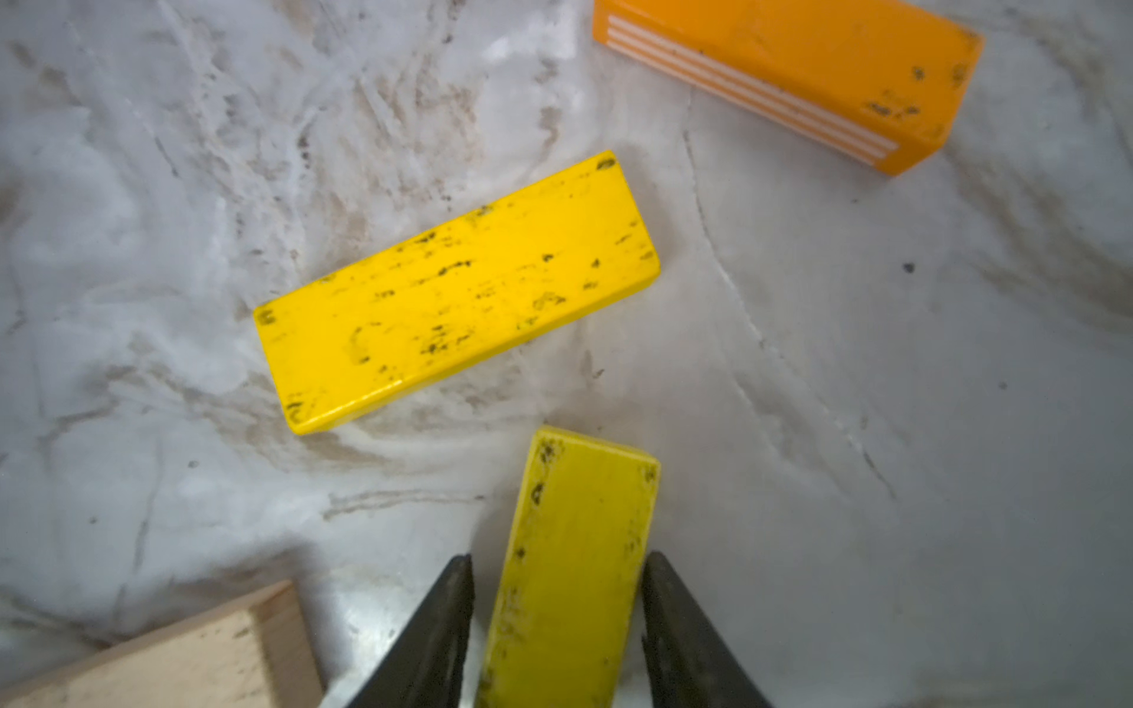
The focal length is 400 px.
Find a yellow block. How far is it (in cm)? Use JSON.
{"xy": [521, 266], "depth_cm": 9.0}
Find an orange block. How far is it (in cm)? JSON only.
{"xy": [855, 72], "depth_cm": 9.1}
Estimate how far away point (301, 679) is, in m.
0.09
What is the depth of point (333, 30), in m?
0.11
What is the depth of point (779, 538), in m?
0.10
